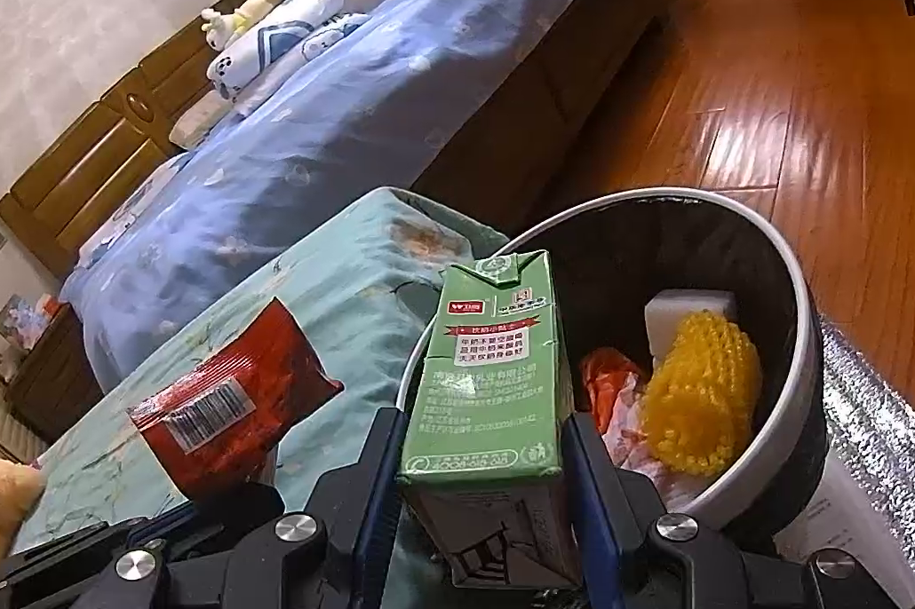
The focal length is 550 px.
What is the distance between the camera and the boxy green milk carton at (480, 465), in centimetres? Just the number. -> 10.1
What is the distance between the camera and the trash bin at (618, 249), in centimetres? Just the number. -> 30.8
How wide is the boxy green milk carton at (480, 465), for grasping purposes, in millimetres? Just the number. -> 32
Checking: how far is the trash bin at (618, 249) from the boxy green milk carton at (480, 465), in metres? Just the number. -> 0.228
